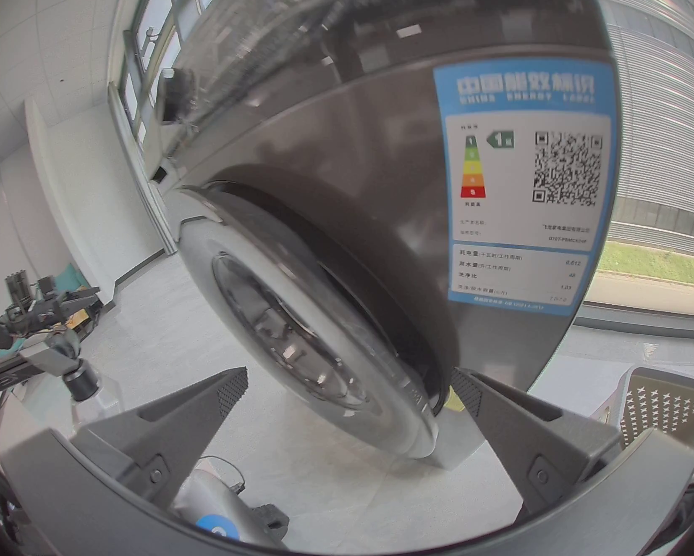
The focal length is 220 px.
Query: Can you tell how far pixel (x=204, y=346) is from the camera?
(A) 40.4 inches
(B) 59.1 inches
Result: A
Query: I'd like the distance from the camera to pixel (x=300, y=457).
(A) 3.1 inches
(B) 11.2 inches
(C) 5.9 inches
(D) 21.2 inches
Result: D
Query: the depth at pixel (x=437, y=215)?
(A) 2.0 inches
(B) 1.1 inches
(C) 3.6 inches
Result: C
